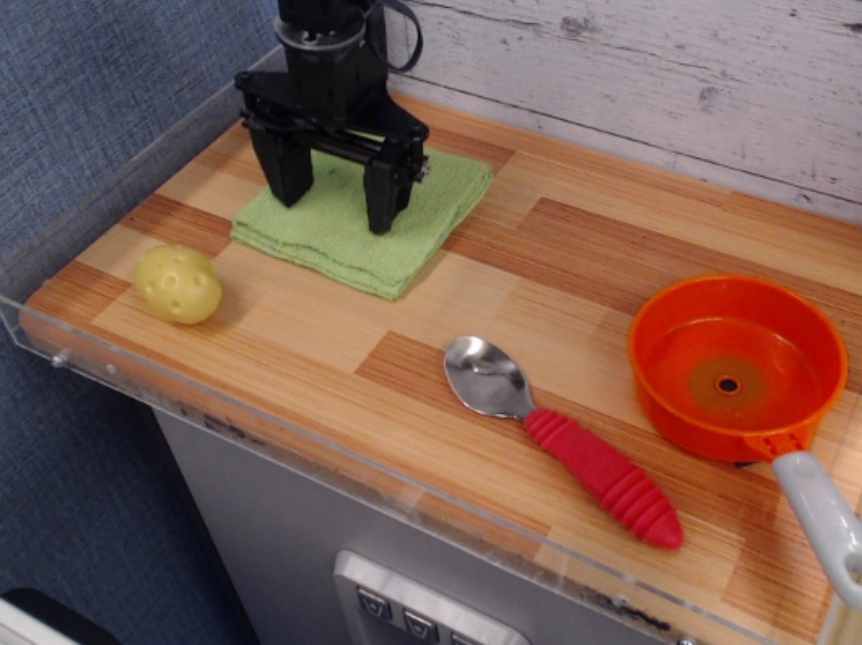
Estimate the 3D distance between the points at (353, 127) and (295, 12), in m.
0.060
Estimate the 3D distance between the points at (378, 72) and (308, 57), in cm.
4.5
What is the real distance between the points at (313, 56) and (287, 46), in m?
0.013
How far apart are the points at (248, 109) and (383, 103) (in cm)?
7.3
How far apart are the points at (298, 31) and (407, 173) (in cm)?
8.4
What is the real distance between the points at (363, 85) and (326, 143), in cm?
3.7
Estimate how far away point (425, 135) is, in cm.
46.1
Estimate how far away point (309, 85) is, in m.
0.454
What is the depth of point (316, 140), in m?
0.487
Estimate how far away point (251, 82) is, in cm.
48.2
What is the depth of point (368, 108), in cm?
47.2
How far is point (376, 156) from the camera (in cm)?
47.9
